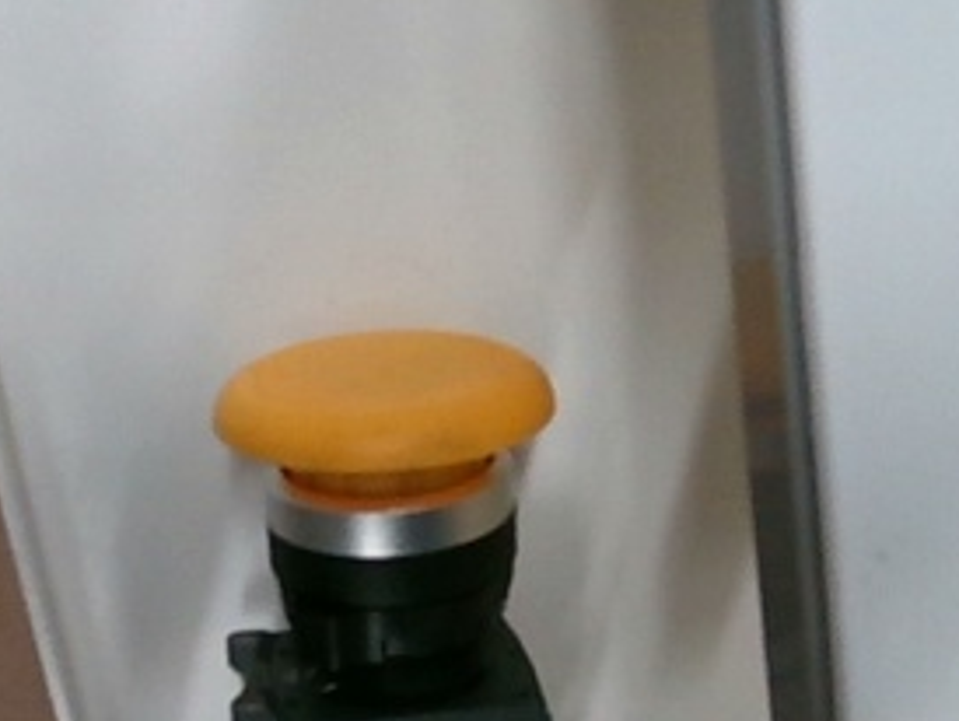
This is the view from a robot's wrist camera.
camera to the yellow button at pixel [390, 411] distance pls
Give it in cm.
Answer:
13.6 cm
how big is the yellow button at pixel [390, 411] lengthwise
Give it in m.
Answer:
0.035 m
